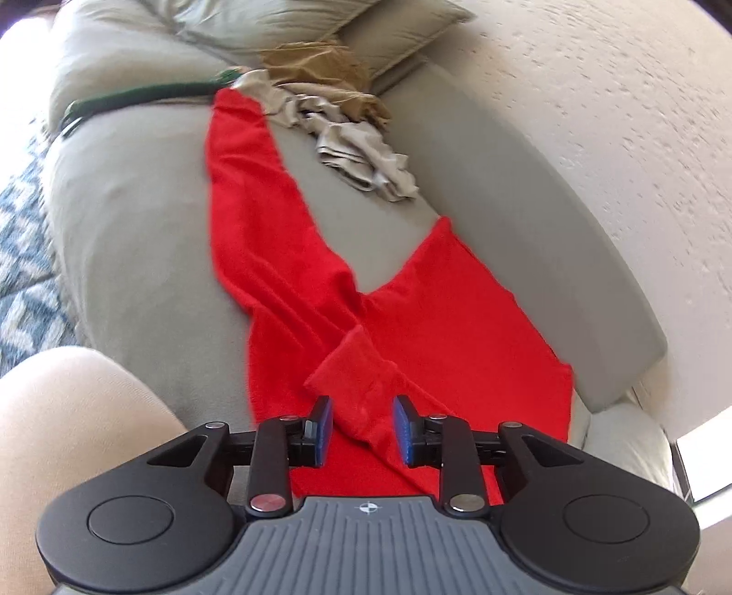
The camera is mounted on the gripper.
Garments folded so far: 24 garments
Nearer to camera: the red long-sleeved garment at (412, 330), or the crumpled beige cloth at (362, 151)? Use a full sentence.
Of the red long-sleeved garment at (412, 330) and the crumpled beige cloth at (362, 151), the lower depth value goes to the red long-sleeved garment.

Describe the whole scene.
A grey sofa stands against a textured off-white wall, with a red garment spread across its seat. Crumpled beige and brown cloths and a dark green strip lie further along, near some cushions. A dark two-fingered gripper with blue pads is visible at the bottom of the view.

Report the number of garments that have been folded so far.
24 garments

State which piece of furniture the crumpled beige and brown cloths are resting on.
The grey sofa

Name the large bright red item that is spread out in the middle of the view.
A red garment

